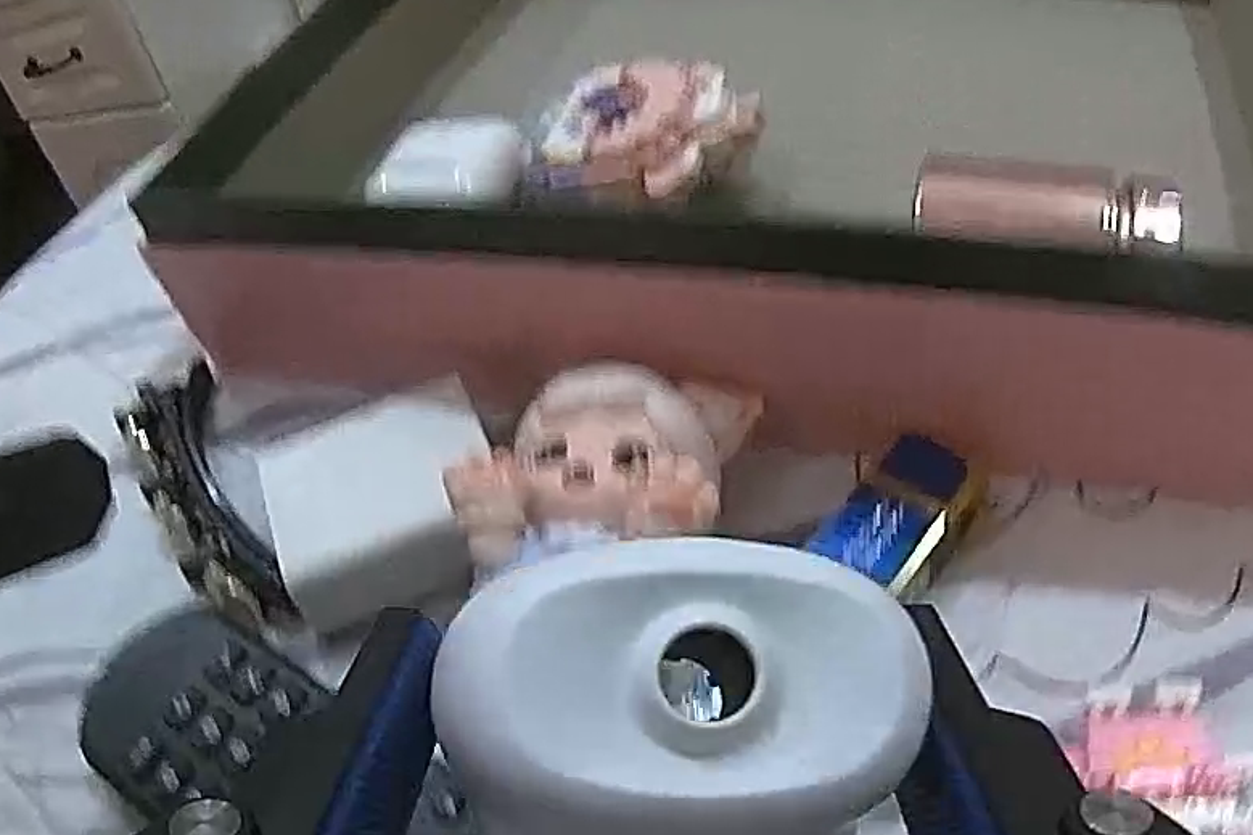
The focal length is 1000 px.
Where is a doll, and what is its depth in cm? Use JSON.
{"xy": [618, 451], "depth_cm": 17.4}
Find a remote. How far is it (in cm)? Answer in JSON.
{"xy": [198, 699], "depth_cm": 17.3}
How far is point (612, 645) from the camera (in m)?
0.083
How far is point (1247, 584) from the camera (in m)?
0.161
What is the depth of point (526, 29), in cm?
35.5
